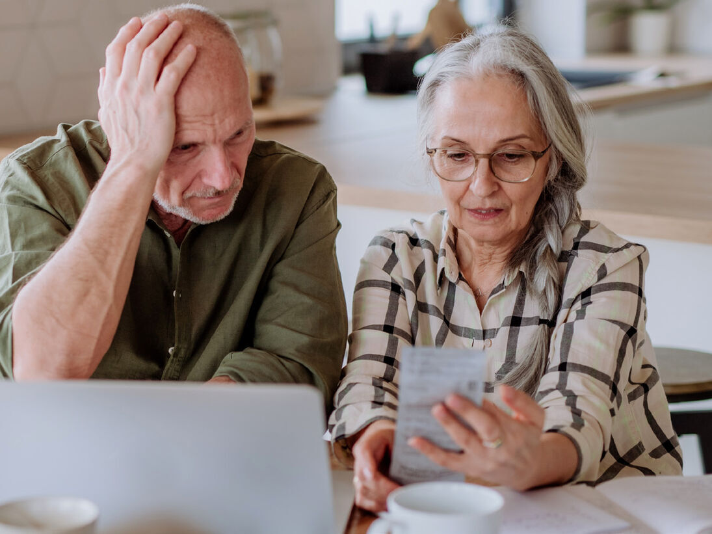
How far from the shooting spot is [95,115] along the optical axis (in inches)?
113

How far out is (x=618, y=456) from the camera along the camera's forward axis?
4.44 feet

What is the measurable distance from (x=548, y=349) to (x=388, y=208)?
0.92 metres

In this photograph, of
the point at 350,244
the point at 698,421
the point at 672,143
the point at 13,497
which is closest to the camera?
the point at 13,497

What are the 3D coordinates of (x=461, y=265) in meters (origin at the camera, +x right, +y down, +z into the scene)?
(0.14, 0.00, 1.48)

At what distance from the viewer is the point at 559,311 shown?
1.38 m

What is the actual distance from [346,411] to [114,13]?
1.89m

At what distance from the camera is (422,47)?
397 centimetres

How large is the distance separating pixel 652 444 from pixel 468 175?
1.38 feet

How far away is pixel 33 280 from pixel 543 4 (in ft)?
12.6

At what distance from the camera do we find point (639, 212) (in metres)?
2.06

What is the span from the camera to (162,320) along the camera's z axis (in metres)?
1.45

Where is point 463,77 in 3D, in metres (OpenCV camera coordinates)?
(0.14, -0.24, 1.38)

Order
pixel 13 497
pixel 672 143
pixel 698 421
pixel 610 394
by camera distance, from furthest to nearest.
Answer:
pixel 672 143, pixel 698 421, pixel 610 394, pixel 13 497

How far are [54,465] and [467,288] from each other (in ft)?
2.18

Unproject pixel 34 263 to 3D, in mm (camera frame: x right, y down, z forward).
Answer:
(-398, -5, 1317)

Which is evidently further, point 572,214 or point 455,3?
point 455,3

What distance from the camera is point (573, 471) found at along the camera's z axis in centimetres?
113

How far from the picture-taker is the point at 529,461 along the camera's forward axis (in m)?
1.05

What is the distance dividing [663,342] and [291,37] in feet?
5.44

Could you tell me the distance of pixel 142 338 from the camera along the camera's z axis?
1445mm

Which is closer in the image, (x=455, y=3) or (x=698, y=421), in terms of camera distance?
(x=698, y=421)

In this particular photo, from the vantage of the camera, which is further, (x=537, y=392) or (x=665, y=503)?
(x=537, y=392)
